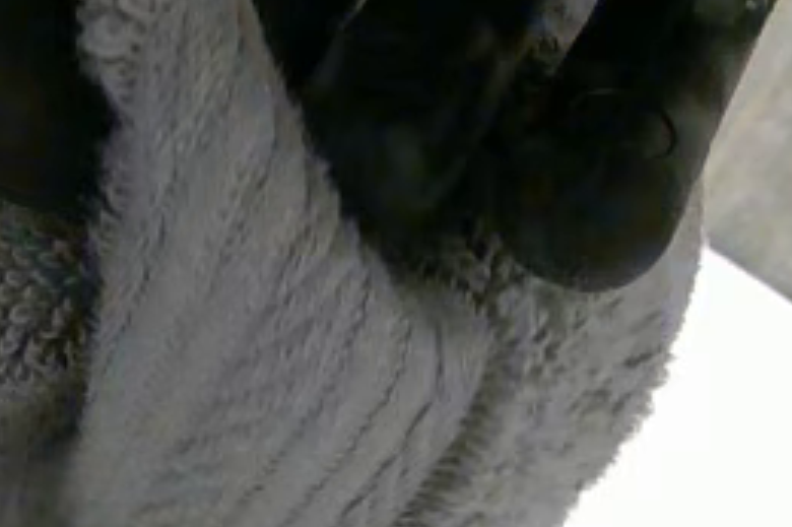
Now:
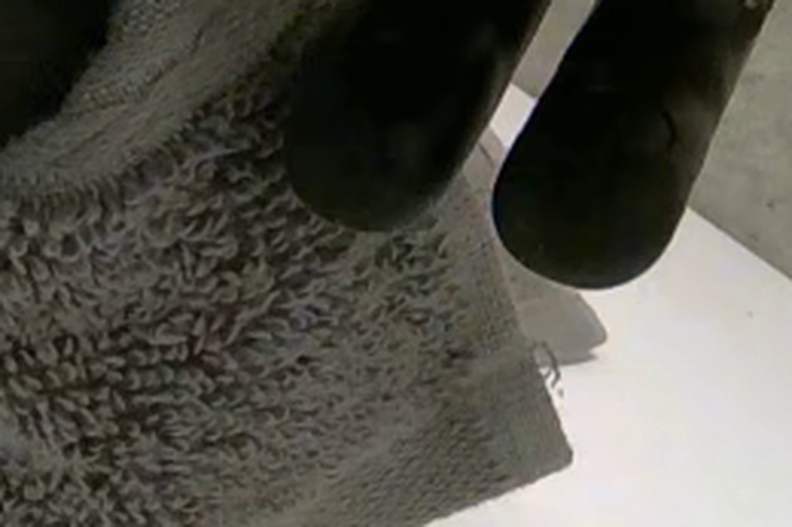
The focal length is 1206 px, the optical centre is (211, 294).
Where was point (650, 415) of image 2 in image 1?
out of view
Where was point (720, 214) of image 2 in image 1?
out of view
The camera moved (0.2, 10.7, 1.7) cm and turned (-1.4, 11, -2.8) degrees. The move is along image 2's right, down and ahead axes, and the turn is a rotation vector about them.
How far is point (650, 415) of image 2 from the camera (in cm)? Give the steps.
Match in image 1: out of view, so can't triangulate
Depth ≈ 42.2 cm
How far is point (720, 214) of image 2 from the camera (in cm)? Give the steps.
Match in image 1: out of view, so can't triangulate
Depth ≈ 61.7 cm
